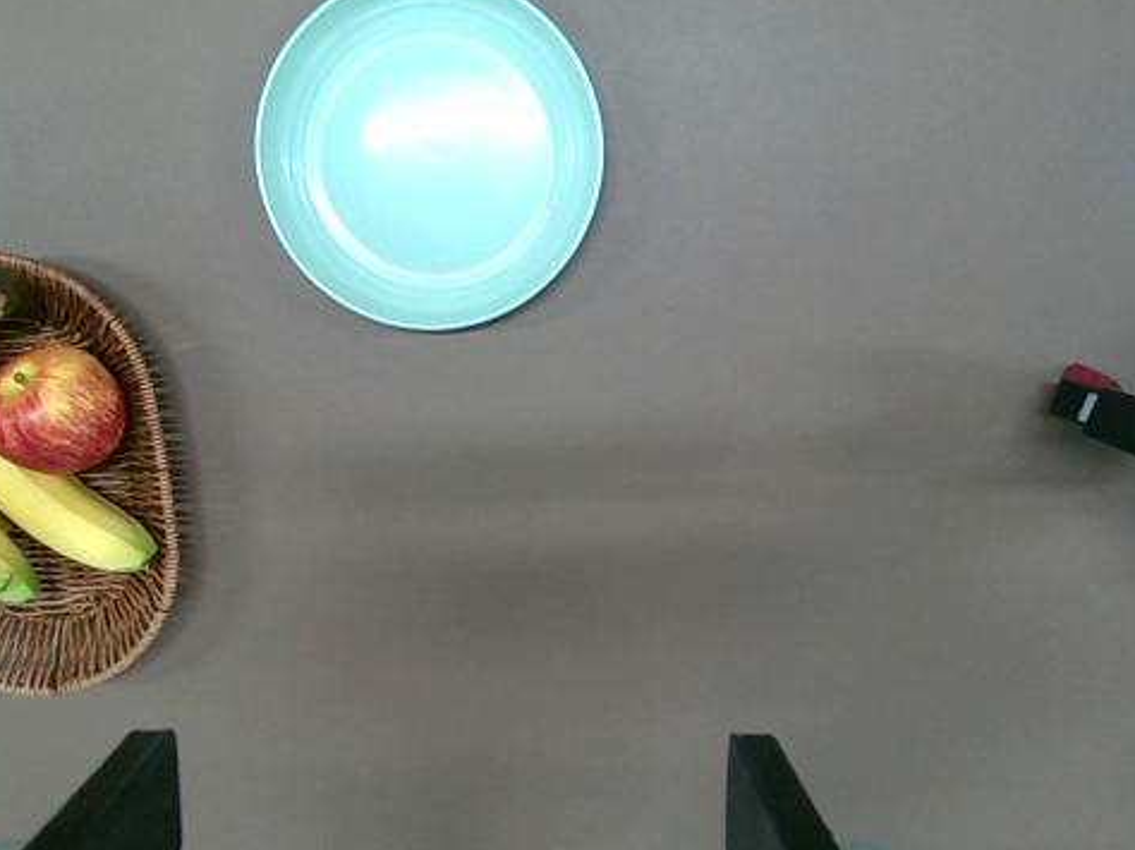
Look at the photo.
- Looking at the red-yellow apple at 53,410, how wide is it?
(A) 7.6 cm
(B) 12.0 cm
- (A) 7.6 cm
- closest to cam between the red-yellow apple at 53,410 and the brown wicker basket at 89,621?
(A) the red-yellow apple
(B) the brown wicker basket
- (A) the red-yellow apple
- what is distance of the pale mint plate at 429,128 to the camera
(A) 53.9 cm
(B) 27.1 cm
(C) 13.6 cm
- (A) 53.9 cm
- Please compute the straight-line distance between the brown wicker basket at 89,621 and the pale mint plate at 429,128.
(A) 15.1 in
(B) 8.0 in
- (A) 15.1 in
